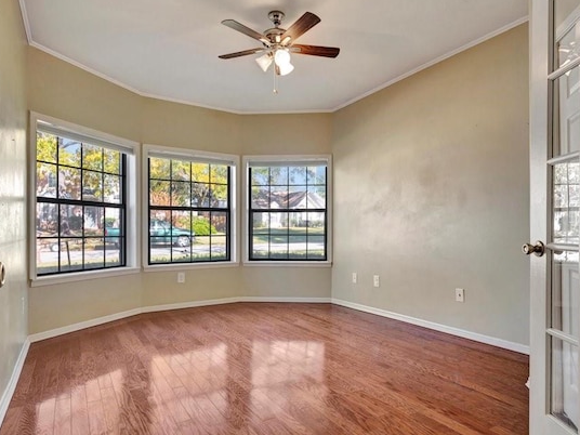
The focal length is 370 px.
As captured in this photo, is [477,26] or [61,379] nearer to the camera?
[61,379]

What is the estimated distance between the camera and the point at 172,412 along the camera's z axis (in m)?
2.01

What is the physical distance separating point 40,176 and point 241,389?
2674 millimetres

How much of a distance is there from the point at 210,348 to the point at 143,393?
33.2 inches

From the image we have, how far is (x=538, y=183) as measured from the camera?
59.4 inches

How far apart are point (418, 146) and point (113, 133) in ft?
10.6

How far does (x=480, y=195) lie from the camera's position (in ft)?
10.3

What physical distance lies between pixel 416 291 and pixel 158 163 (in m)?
3.34

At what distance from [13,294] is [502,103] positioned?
396 cm

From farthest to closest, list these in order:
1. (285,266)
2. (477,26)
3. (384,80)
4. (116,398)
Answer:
1. (285,266)
2. (384,80)
3. (477,26)
4. (116,398)

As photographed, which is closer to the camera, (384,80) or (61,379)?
(61,379)

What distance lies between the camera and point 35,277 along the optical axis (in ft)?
10.7

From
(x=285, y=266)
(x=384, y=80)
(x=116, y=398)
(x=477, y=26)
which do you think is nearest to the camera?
(x=116, y=398)

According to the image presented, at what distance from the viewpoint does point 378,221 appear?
421 cm

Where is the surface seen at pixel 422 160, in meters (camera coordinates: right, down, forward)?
(1.36, -0.58, 3.70)

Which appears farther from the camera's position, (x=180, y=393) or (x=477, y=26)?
(x=477, y=26)

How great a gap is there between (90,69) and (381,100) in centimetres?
307

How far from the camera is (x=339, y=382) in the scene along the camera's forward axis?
2368mm

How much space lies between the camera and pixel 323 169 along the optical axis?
5.01 m

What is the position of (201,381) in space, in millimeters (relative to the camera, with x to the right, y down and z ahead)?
(-581, 1087, 2416)

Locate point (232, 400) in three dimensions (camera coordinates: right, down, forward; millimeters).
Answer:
(-338, 1080, 2135)

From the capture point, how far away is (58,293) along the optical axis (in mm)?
3490

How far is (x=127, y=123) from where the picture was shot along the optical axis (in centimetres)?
421
